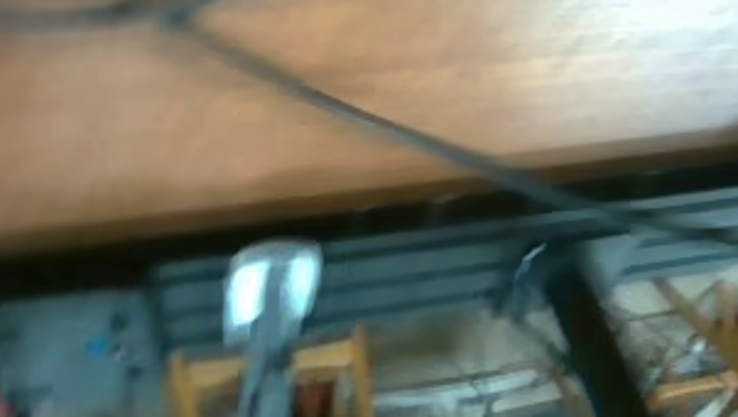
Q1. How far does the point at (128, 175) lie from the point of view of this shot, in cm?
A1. 23.5cm

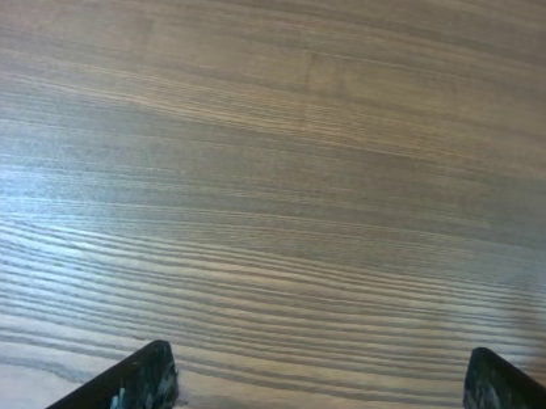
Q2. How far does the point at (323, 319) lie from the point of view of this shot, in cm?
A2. 38.5cm

